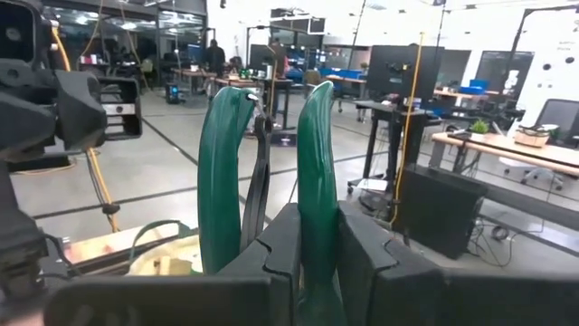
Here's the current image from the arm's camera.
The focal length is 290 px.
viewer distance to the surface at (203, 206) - 0.09 meters
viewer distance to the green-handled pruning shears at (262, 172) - 0.11 meters
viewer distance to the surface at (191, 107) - 6.56 meters
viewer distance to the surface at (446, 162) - 2.71 meters
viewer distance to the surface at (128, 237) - 0.74 meters
